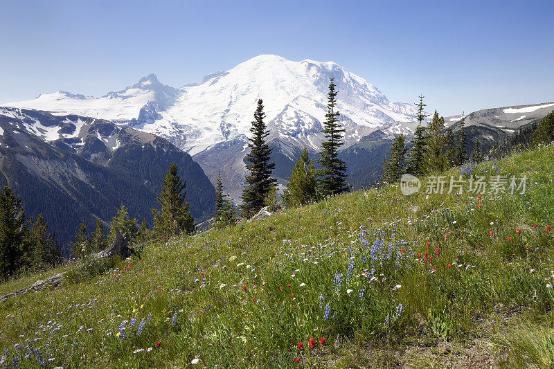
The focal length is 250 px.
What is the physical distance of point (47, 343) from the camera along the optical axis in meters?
4.70

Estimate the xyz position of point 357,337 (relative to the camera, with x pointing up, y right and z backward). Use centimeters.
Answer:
(-176, 93, -289)

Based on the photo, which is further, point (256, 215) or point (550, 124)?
point (550, 124)

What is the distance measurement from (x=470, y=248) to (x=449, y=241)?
342 mm

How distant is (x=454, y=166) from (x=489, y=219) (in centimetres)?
1106

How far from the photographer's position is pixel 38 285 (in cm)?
996

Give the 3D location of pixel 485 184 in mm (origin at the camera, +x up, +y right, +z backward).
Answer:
(0, 6722, -8117)

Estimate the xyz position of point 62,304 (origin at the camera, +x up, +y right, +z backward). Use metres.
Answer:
(-3.47, -6.17, -7.23)

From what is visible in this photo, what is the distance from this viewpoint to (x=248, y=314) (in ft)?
12.5

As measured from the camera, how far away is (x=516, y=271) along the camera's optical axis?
3482 mm

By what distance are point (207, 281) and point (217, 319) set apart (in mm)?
2087

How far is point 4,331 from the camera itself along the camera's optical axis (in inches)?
246

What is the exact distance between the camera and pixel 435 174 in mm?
11477

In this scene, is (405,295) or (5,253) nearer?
(405,295)

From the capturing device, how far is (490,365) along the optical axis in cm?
234

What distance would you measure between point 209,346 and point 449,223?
17.2 feet

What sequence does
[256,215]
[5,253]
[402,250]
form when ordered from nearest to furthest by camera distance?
[402,250], [256,215], [5,253]

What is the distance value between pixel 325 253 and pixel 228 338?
2361 millimetres

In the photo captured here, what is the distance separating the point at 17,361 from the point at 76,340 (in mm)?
881

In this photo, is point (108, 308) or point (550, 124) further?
point (550, 124)

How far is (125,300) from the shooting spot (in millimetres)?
6020

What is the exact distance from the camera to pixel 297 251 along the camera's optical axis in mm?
5895

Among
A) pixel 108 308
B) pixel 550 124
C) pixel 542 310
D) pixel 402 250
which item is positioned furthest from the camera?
pixel 550 124
